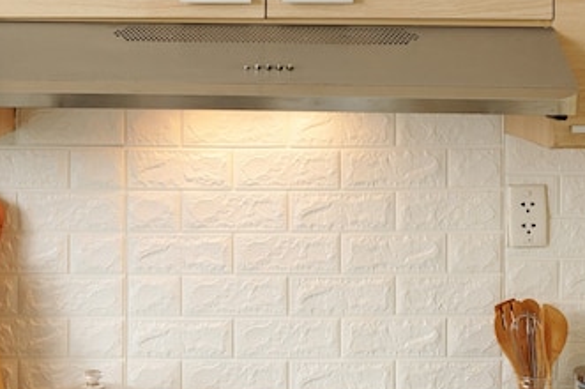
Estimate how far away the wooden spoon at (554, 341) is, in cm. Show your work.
Edges: (545, 303), (551, 372)
True size across the view ≈ 12.8 cm
Apparent size = √((551 - 545)² + (372 - 303)²) = 69 px
Focal length ≈ 1200 px
Distance = focal length × true size / apparent size = 1200 × 12.8 / 69 = 222.6 cm
